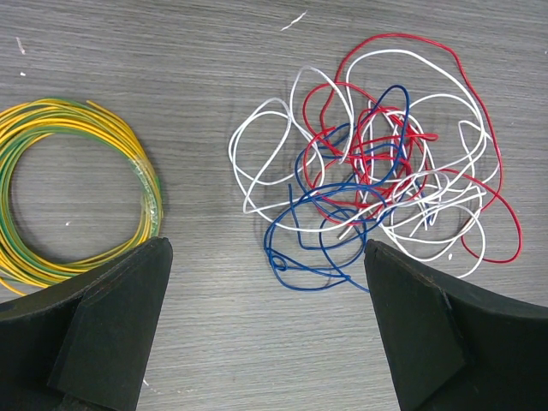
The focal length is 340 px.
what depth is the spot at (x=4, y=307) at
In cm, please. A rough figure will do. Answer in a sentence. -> The spot at (x=4, y=307) sits 7 cm from the camera.
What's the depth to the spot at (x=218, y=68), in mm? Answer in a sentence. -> The depth of the spot at (x=218, y=68) is 242 mm.
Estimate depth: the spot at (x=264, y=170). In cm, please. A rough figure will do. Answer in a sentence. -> The spot at (x=264, y=170) sits 26 cm from the camera.
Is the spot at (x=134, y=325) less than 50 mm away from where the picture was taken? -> no
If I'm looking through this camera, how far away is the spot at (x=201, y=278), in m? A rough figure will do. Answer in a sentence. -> The spot at (x=201, y=278) sits 0.26 m from the camera.
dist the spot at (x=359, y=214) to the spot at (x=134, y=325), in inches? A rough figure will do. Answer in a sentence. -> The real-world distance between the spot at (x=359, y=214) and the spot at (x=134, y=325) is approximately 7 in.
